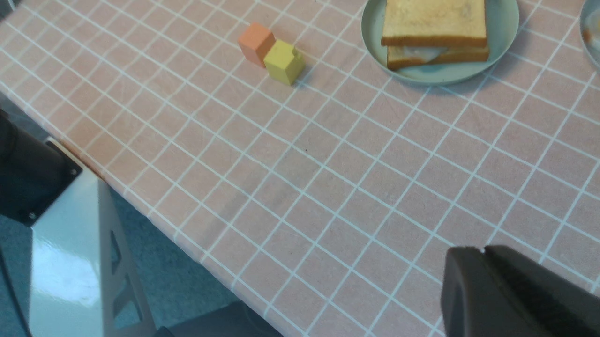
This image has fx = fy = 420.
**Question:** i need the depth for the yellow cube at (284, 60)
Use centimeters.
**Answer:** 53.5 centimeters

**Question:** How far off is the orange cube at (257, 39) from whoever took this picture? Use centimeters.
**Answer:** 55.5 centimeters

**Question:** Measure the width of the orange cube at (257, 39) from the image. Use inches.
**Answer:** 1.6 inches

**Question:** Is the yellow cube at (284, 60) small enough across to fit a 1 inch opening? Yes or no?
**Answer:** no

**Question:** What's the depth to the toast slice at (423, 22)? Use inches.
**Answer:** 19.5 inches

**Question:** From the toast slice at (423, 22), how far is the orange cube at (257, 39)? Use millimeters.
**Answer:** 210 millimeters

